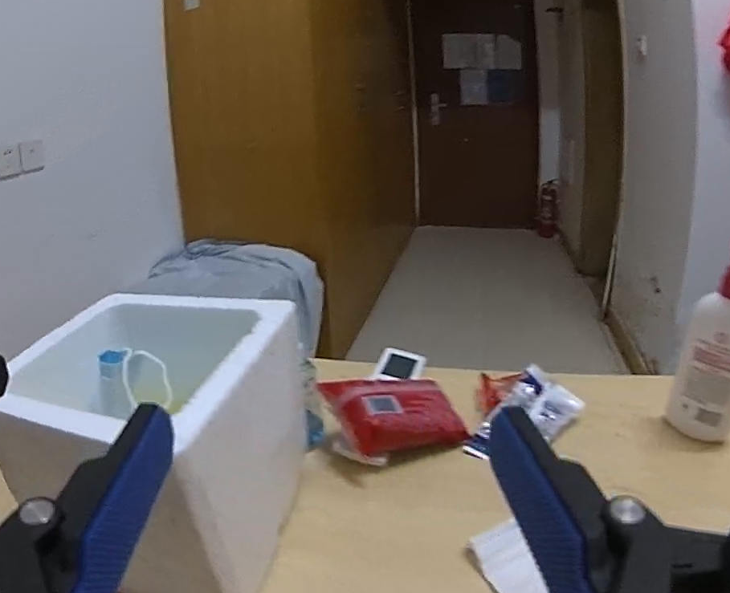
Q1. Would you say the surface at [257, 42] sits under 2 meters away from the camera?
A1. yes

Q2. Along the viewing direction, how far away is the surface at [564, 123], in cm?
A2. 338.9 centimeters

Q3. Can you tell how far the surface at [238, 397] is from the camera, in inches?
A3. 10.4 inches

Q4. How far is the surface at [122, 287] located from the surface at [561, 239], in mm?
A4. 3260 millimeters

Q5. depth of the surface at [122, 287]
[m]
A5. 1.527 meters

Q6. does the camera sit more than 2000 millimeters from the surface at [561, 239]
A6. yes

